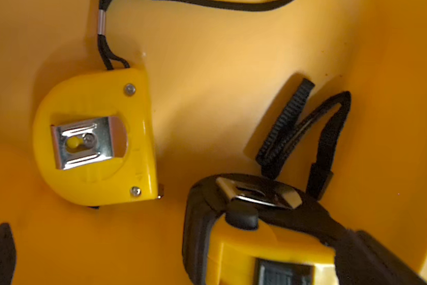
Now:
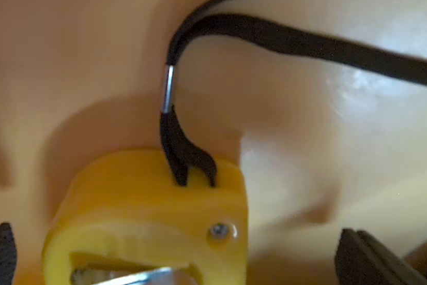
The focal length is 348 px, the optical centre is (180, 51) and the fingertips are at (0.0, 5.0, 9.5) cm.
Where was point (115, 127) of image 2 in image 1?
[75, 59]
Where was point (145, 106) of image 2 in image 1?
[90, 44]
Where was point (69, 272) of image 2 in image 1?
[48, 126]
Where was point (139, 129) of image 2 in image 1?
[88, 60]
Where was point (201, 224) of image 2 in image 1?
[120, 83]
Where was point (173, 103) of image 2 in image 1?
[105, 38]
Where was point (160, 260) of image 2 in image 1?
[100, 111]
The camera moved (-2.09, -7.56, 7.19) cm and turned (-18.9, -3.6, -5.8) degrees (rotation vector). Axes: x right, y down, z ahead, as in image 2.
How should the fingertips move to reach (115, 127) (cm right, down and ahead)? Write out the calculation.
Same point in image 1: (75, 59)
Lens distortion: small
Corrected for the turn = (75, 59) rotated by (18.9, 3.6, 5.8) degrees = (99, -68)
Parallax in y = -68 - 127 = -195 px
Pixels from centre = -68 - 51 = -119 px
Depth = (focal length * move down - pixels from centre * move ahead) / parallax = (348 * (-7.56) - (-119) * 7.19) / (-195) = (-2630.88 - (-855.61)) / (-195) = -1775.27 / (-195) = 9.1 cm
Right of the camera ~ -1.7 cm
Down from the camera ~ 1.8 cm
Offset = (right, down, depth) - fingertips = (-1.7, 1.8, 9.1) - (0.0, 5.0, 9.5) = (-1.7, -3.2, -0.4) cm
Is that point where the fingertips would close? no
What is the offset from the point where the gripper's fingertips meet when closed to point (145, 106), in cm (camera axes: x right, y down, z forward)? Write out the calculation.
Same point in image 1: (90, 44)
Lens distortion: small
Corrected for the turn = (90, 44) rotated by (18.9, 3.6, 5.8) degrees = (115, -84)
Parallax in y = -84 - 106 = -190 px
Pixels from centre = -84 - 51 = -135 px
Depth = (focal length * move down - pixels from centre * move ahead) / parallax = (348 * (-7.56) - (-135) * 7.19) / (-190) = (-2630.88 - (-970.65)) / (-190) = -1660.23 / (-190) = 8.7 cm
Right of the camera = (x - centre x) * depth / focal length = (145 - 180) * 8.7 / 348 = -0.9 cm
Down from the camera = (y - centre y) * depth / focal length = (106 - 51) * 8.7 / 348 = 1.4 cm
Offset = (right, down, depth) - fingertips = (-0.9, 1.4, 8.7) - (0.0, 5.0, 9.5) = (-0.9, -3.6, -0.8) cm
Is that point where the fingertips would close? no
